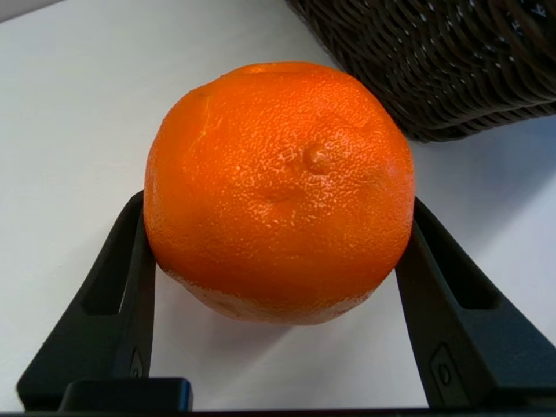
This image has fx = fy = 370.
- the point at (166, 72) observed depth (metres): 0.176
- the point at (311, 245)/the point at (415, 291) farther from lens: point at (415, 291)
- dist the point at (133, 348) to the point at (166, 72) (metres): 0.138
- the point at (311, 73) z distance from camera (metres): 0.090
- closer to viewer the point at (302, 297) vs the point at (291, 15): point at (302, 297)
- the point at (415, 291) to the point at (302, 297) dist (metres): 0.037
- the point at (133, 348) distance from viewpoint (metres): 0.079
- the point at (311, 73) to the point at (291, 15) dist (metres): 0.141
